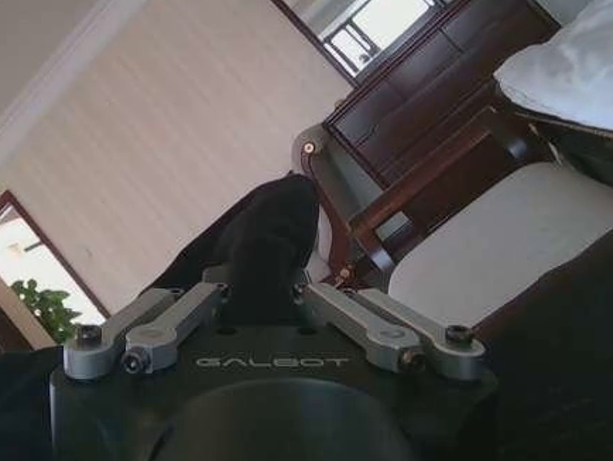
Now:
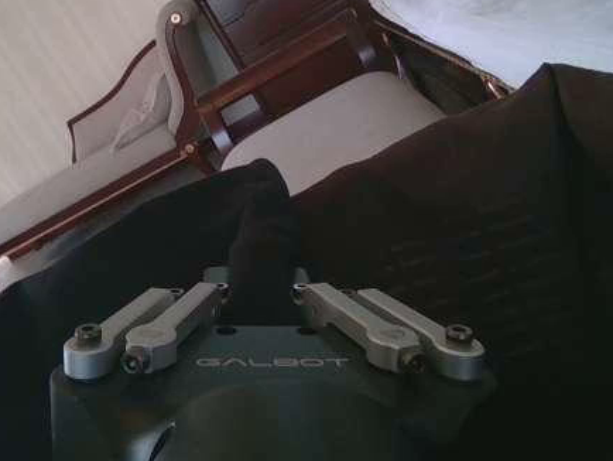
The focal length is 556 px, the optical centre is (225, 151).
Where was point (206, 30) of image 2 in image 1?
[340, 154]
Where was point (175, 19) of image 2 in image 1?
[309, 148]
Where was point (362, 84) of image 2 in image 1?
[520, 179]
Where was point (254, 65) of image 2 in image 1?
[401, 179]
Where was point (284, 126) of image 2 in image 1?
[446, 236]
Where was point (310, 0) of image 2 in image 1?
[439, 105]
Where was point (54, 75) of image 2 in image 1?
[202, 221]
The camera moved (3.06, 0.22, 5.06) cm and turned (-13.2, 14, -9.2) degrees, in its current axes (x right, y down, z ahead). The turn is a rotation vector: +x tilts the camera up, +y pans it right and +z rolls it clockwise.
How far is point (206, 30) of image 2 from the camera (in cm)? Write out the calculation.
In image 1: (340, 154)
Lens distortion: small
Corrected for the turn = (340, 154) rotated by (13.2, -14, 9.2) degrees = (212, 33)
Shift in x = 212 - 206 = 6 px, too small to triangulate
Depth by eye ≈ 312.9 cm
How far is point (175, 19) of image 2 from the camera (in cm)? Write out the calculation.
In image 1: (309, 148)
Lens distortion: small
Corrected for the turn = (309, 148) rotated by (13.2, -14, 9.2) degrees = (183, 21)
Shift in x = 183 - 175 = 8 px, too small to triangulate
Depth by eye ≈ 260.5 cm
